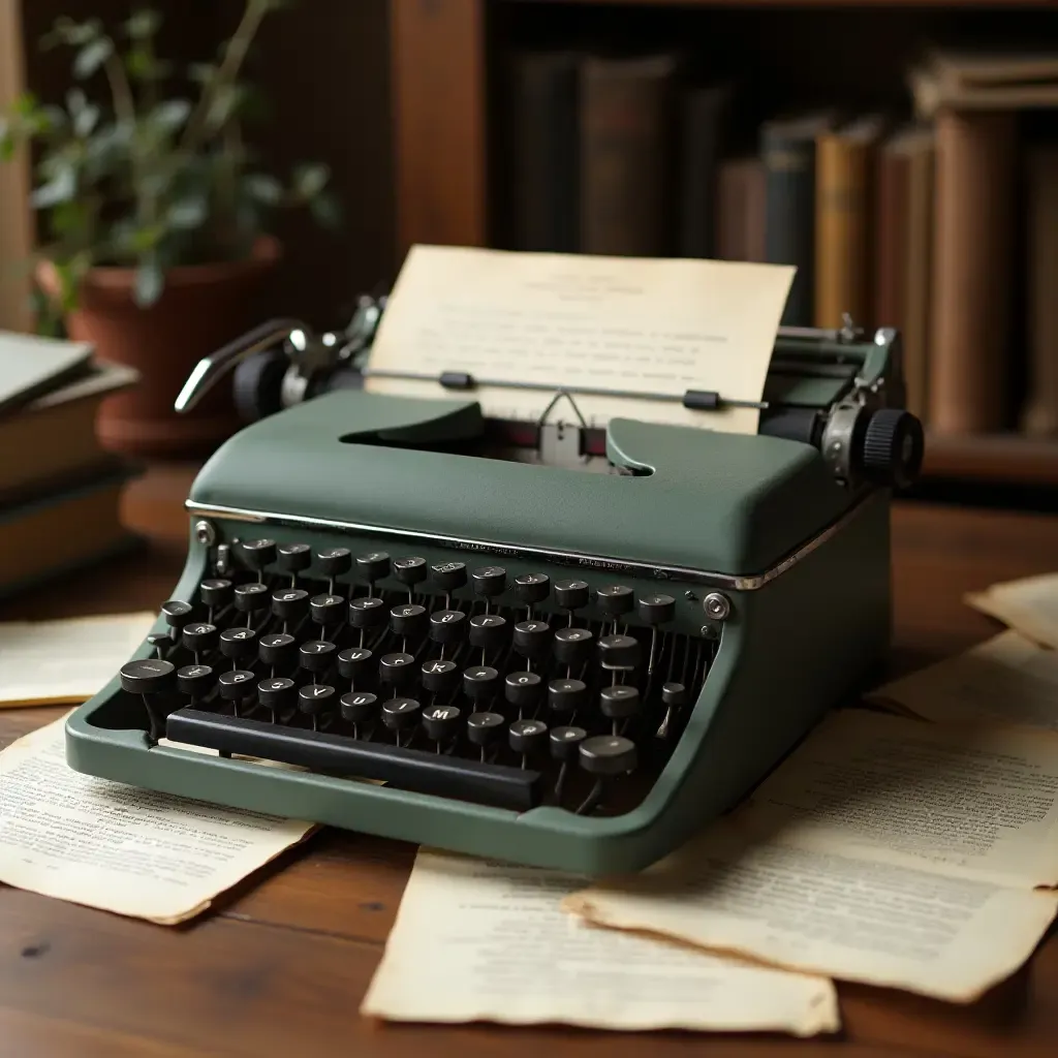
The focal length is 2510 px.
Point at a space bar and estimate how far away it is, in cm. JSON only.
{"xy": [360, 759], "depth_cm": 100.8}
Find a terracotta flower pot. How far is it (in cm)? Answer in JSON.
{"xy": [168, 347], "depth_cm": 153.8}
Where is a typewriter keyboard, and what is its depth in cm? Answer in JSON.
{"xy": [426, 674], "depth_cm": 101.7}
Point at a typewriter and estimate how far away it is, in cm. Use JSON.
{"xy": [511, 602], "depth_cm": 105.8}
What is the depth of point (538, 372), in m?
1.18
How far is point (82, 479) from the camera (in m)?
1.34
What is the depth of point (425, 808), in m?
0.98
